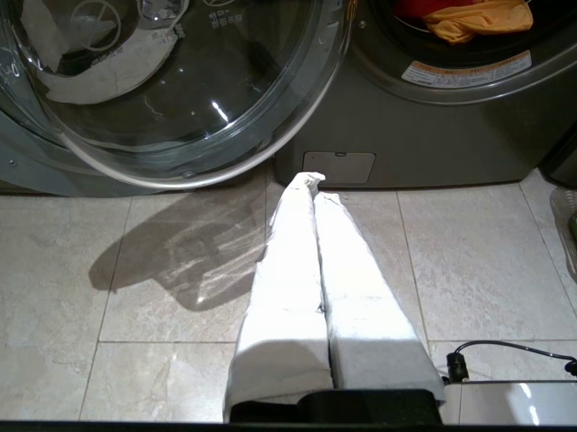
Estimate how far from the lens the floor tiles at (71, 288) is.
Approx. 89 centimetres.
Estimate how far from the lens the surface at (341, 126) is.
Approx. 85 centimetres.
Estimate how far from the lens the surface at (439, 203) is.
Approx. 104 centimetres.
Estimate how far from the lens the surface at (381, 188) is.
Approx. 105 centimetres.
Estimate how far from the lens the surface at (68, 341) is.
Approx. 82 centimetres.
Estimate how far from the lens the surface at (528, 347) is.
Approx. 84 centimetres.
